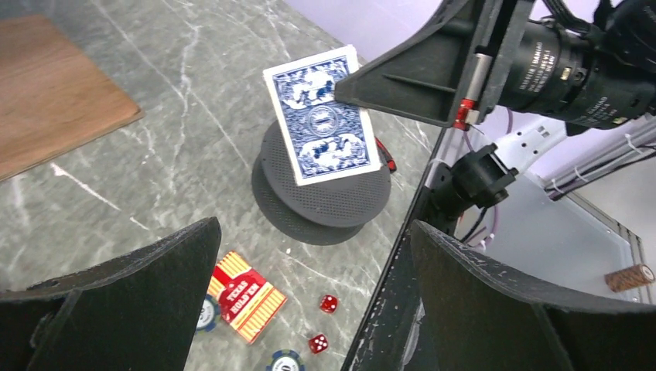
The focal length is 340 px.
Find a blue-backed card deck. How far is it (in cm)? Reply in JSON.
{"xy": [326, 129], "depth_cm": 24.5}
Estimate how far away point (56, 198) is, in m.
0.38
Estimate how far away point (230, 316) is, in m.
0.37
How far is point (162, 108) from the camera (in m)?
0.50
